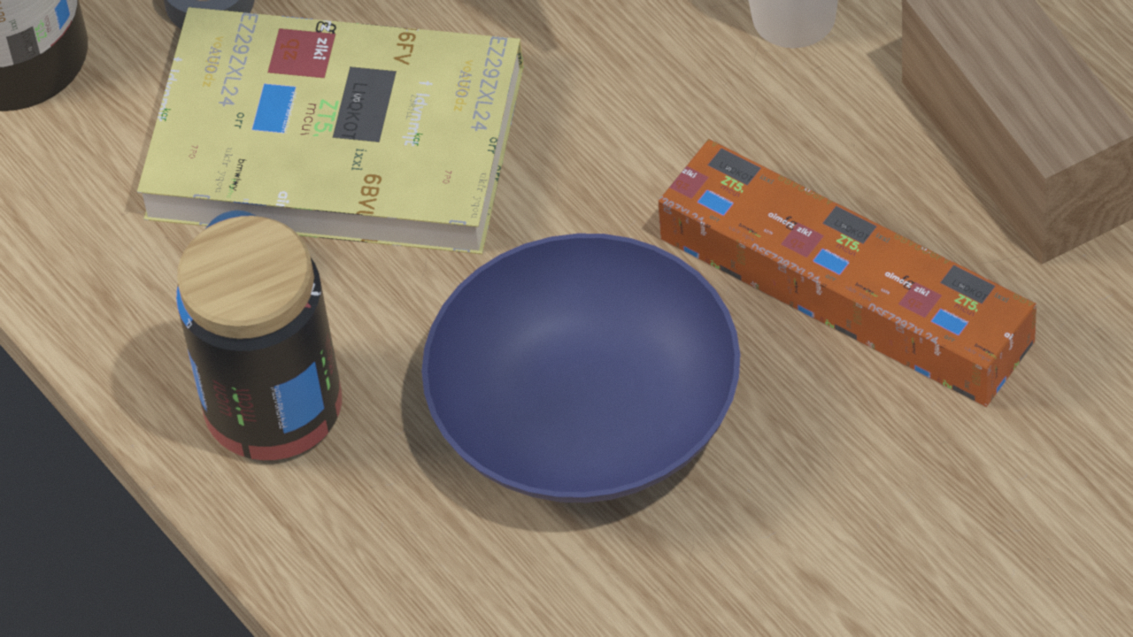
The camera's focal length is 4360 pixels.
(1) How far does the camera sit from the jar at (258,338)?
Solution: ~7.2 feet.
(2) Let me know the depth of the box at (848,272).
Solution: ~7.5 feet.
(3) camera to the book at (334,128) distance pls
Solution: ~7.8 feet.
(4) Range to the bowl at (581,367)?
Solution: ~7.6 feet.
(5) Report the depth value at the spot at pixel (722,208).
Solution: ~7.6 feet.
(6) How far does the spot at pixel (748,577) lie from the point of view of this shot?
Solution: ~7.3 feet.
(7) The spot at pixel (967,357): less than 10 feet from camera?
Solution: Yep.
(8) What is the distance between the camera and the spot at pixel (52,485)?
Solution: ~10.1 feet.
